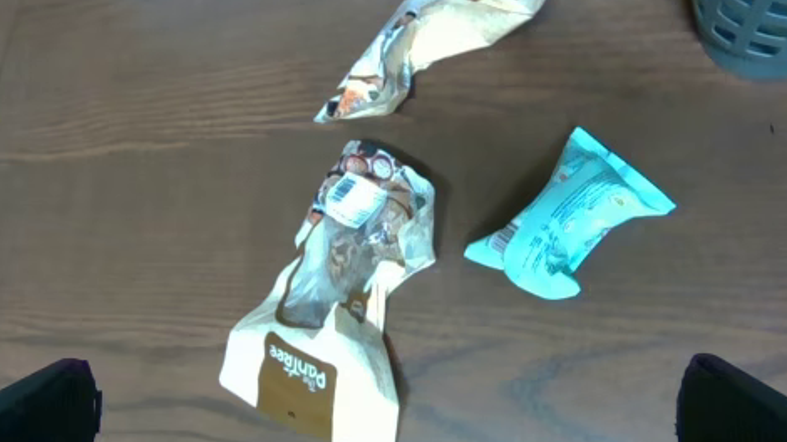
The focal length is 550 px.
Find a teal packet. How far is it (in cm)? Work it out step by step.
Position in the image: (596, 193)
Edges: (517, 285), (628, 164)
Apparent size = √((628 − 517)² + (285 − 164)²) = 164 px
Physical size ≈ 11.6 cm
Depth = focal length × physical size / apparent size = 550 × 11.6 / 164 = 38.9 cm
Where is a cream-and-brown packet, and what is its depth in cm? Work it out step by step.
Position in the image: (307, 364)
Edges: (302, 431), (373, 144)
Apparent size = √((373 − 302)² + (431 − 144)²) = 296 px
Physical size ≈ 21.9 cm
Depth = focal length × physical size / apparent size = 550 × 21.9 / 296 = 40.7 cm
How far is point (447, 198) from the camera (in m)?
0.430
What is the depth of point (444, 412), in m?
0.380
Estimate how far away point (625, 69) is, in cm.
42.1
